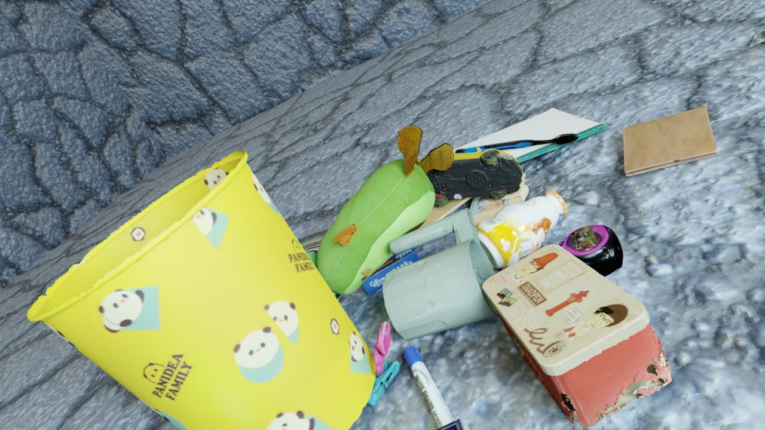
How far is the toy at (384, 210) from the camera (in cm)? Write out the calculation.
Endpoints: (446, 144), (336, 294)
True size ≈ 22.9 cm
Size in pixels = √((446 - 336)² + (294 - 144)²) = 186 px
Focal length ≈ 550 px
Depth = focal length × true size / size in pixels = 550 × 22.9 / 186 = 67.7 cm
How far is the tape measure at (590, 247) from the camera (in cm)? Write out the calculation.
Endpoints: (572, 231), (621, 266)
True size ≈ 6.1 cm
Size in pixels = √((621 - 572)² + (266 - 231)²) = 60 px
Depth = focal length × true size / size in pixels = 550 × 6.1 / 60 = 55.9 cm
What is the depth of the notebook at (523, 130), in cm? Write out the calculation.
Endpoints: (458, 148), (605, 127)
True size ≈ 23.3 cm
Size in pixels = √((605 - 458)² + (148 - 127)²) = 148 px
Depth = focal length × true size / size in pixels = 550 × 23.3 / 148 = 86.6 cm
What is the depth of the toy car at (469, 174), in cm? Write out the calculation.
Endpoints: (430, 181), (522, 171)
True size ≈ 12.6 cm
Size in pixels = √((522 - 430)² + (181 - 171)²) = 93 px
Depth = focal length × true size / size in pixels = 550 × 12.6 / 93 = 74.5 cm
